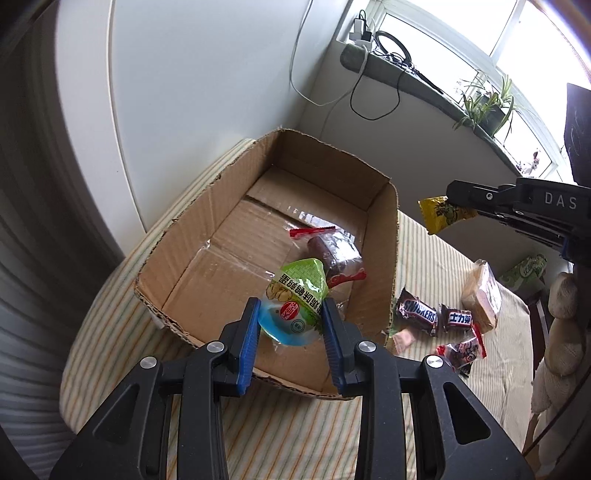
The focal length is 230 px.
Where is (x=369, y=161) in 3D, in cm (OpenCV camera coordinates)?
(25.0, -26.7, 66.2)

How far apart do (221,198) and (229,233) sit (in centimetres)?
3.9

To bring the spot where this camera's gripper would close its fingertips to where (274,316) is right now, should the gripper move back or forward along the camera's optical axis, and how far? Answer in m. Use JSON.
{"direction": "back", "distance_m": 0.026}

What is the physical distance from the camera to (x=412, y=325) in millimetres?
228

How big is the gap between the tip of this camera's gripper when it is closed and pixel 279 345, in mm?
66

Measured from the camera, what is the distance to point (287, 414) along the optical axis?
0.484 feet

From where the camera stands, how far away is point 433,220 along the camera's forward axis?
13.7 centimetres

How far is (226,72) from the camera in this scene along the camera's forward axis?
19.2 centimetres

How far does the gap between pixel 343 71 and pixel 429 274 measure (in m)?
0.57

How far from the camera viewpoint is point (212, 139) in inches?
10.11

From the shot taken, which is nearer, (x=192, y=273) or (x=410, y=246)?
(x=192, y=273)

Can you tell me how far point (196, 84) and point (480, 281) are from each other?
44.9 centimetres

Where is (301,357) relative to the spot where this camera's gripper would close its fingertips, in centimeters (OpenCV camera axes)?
(0.9, 5.9, 4.4)

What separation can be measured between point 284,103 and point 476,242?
861mm

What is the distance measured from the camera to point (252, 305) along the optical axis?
104 millimetres

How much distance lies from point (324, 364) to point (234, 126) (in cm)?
32.1

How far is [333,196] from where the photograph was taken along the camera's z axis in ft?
0.99

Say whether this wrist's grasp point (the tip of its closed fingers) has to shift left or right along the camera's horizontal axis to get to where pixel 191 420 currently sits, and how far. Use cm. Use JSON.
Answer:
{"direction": "left", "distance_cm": 2.6}

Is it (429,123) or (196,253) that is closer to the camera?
(196,253)

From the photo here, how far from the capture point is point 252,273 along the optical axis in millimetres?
204

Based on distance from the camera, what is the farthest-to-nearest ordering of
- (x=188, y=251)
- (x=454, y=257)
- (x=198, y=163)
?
(x=454, y=257) > (x=198, y=163) > (x=188, y=251)

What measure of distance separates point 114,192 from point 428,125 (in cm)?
71.6

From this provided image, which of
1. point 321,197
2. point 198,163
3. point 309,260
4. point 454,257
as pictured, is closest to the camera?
point 309,260

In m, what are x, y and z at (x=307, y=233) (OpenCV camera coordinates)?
(0.017, -0.012, 0.232)

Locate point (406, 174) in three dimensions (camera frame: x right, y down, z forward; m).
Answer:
(0.372, -0.230, 0.640)

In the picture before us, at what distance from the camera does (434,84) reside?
2.530 ft

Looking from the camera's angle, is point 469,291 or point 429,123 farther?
point 429,123
